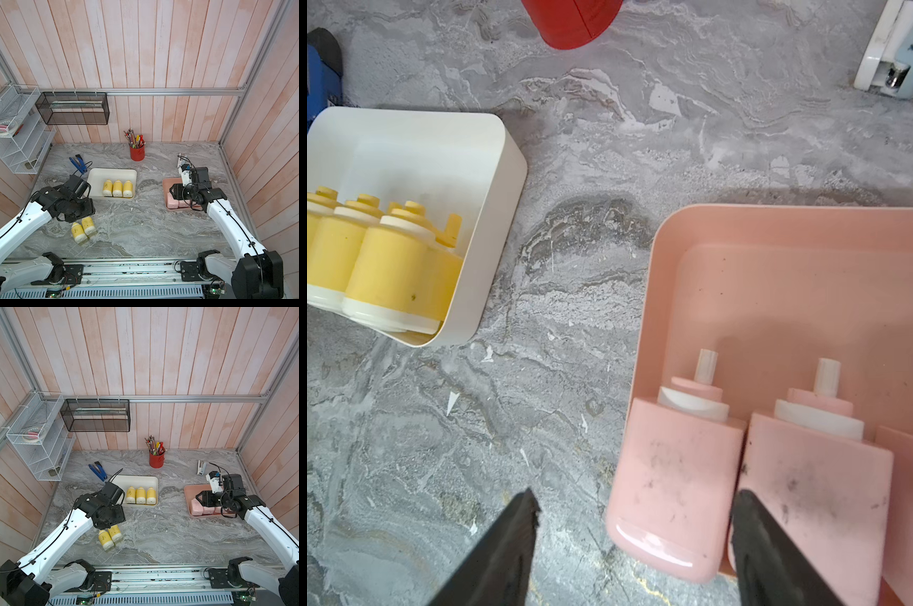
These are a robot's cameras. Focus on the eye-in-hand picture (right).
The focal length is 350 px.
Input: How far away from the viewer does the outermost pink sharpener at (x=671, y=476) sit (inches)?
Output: 6.0
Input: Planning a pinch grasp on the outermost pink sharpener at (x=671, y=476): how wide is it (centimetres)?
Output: 5.2
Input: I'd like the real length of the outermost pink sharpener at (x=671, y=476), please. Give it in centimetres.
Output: 10.8
